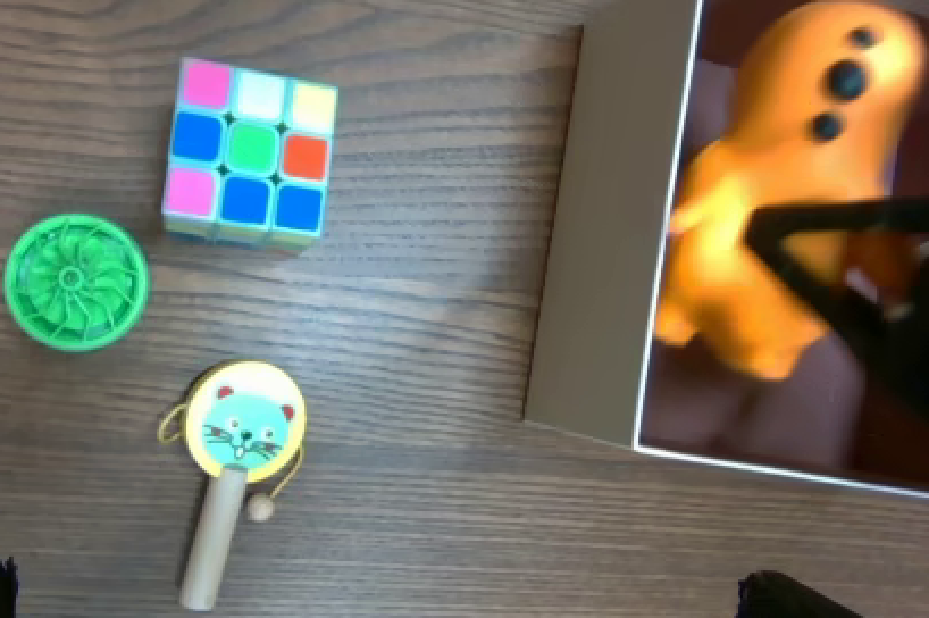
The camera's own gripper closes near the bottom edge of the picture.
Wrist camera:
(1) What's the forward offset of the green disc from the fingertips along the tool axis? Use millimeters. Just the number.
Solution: 188
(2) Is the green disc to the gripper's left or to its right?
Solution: left
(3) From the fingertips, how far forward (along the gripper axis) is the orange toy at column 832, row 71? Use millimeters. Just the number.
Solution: 206
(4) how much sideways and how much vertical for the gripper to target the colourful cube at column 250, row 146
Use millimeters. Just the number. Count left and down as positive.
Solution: 44, -18
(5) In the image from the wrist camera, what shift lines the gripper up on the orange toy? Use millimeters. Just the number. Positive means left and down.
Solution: -163, -41
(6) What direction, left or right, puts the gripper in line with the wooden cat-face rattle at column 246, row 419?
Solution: left
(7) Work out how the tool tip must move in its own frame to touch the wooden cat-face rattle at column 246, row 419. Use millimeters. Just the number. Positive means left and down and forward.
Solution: 52, 89, 180
